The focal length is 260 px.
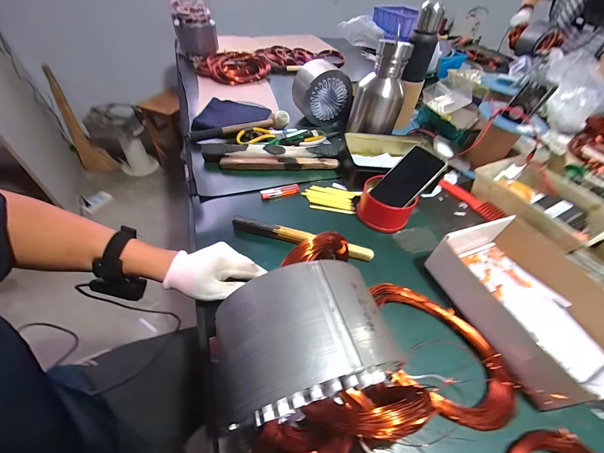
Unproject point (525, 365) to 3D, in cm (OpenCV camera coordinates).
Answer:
(28.2, 17.6, 33.2)

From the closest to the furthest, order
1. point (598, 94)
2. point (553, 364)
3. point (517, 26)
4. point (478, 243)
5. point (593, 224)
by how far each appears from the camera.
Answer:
point (553, 364) < point (478, 243) < point (593, 224) < point (598, 94) < point (517, 26)

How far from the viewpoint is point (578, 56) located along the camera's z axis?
0.90 meters

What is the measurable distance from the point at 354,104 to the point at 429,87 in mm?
365

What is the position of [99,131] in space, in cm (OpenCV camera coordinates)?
(-123.0, -57.8, 159.7)

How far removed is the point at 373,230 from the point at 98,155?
1.97 meters

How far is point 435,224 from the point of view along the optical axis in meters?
0.57

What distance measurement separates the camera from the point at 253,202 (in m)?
0.57

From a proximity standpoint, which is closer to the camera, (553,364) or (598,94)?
(553,364)

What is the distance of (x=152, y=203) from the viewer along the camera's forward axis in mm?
1648

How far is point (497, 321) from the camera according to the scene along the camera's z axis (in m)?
0.40

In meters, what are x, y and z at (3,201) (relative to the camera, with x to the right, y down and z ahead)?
(-0.359, -0.030, 0.316)

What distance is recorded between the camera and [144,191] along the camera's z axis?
5.654ft

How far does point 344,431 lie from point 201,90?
3.528 ft

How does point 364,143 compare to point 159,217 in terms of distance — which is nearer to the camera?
point 364,143

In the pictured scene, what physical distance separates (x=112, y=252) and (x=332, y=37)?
5.462 ft

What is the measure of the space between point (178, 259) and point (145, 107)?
60.64 inches

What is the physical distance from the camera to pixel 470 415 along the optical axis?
1.050ft

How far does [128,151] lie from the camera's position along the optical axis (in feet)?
6.20

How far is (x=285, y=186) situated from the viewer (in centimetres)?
58.9

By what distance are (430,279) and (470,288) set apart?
0.06 metres

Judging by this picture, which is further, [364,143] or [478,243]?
[364,143]

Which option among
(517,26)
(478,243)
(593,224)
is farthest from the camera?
(517,26)
